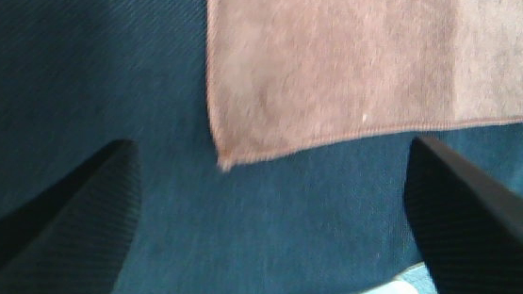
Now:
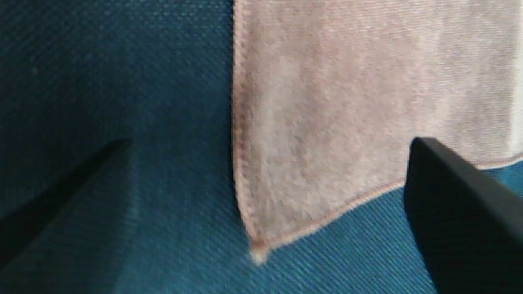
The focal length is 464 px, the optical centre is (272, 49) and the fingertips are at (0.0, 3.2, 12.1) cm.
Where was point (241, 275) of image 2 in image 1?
[215, 186]
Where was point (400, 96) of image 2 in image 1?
[350, 62]
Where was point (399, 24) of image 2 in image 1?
[345, 3]
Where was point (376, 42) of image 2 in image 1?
[326, 17]
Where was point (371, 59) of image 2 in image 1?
[322, 30]
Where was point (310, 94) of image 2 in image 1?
[270, 53]
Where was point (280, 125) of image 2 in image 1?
[245, 73]
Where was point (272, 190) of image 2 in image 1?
[239, 120]
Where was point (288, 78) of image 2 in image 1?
[252, 39]
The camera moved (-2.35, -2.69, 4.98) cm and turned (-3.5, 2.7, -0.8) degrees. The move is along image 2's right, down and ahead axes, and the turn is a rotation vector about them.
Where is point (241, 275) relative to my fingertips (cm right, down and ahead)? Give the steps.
Same point in image 1: (215, 186)
Lens distortion: small
Corrected for the turn = (215, 186) rotated by (3.5, -2.7, 0.8) degrees = (192, 156)
Disparity in y = 156 - 275 = -119 px
Pixels from centre = 156 - 49 = 107 px
Depth = (focal length × move down - pixels from centre × move ahead) / disparity = (464 × (-2.69) - 107 × 4.98) / (-119) = (-1248.16 - 532.86) / (-119) = -1781.02 / (-119) = 15.0 cm
Right of the camera = (x - centre x) × depth / focal length = (241 - 272) × 15.0 / 464 = -1.0 cm
Down from the camera = (y - centre y) × depth / focal length = (275 - 49) × 15.0 / 464 = 7.3 cm
From the fingertips = (right, down, depth) - fingertips = (-1.0, 7.3, 15.0) - (0.0, 3.2, 12.1) = (-1.0, 4.1, 2.9) cm
Would the fingertips close on that exact spot? no
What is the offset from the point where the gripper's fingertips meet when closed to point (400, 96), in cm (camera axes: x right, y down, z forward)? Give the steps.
Same point in image 1: (350, 62)
Lens distortion: small
Corrected for the turn = (350, 62) rotated by (3.5, -2.7, 0.8) degrees = (328, 35)
Disparity in x = 328 - 400 = -72 px
Pixels from centre = 328 - 272 = 56 px
Depth = (focal length × move right - pixels from centre × move ahead) / disparity = (464 × (-2.35) - 56 × 4.98) / (-72) = (-1090.4 - 278.88) / (-72) = -1369.28 / (-72) = 19.0 cm
Right of the camera = (x - centre x) × depth / focal length = (400 - 272) × 19.0 / 464 = 5.2 cm
Down from the camera = (y - centre y) × depth / focal length = (96 - 49) × 19.0 / 464 = 1.9 cm
From the fingertips = (right, down, depth) - fingertips = (5.2, 1.9, 19.0) - (0.0, 3.2, 12.1) = (5.2, -1.3, 6.9) cm
Would the fingertips close on that exact spot? no
